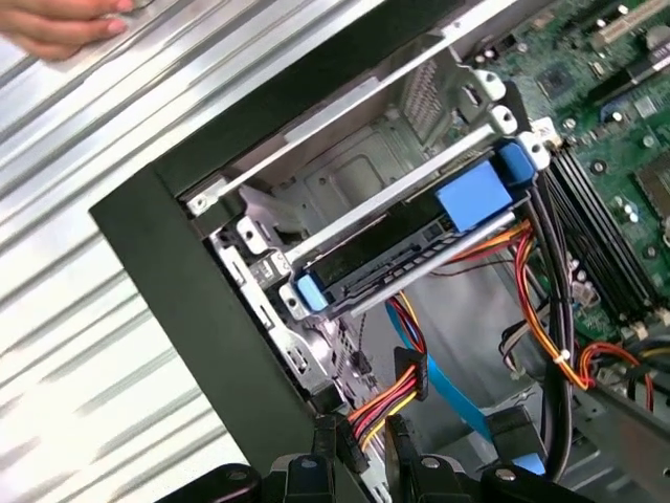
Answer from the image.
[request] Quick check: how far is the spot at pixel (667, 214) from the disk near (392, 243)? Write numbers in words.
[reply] twenty-five centimetres
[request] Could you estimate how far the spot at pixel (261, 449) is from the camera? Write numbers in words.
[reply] seventeen centimetres
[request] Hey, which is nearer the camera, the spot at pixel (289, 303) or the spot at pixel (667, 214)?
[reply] the spot at pixel (289, 303)
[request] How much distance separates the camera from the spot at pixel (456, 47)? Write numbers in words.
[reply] eighteen centimetres
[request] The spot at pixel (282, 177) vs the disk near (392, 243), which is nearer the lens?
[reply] the disk near (392, 243)
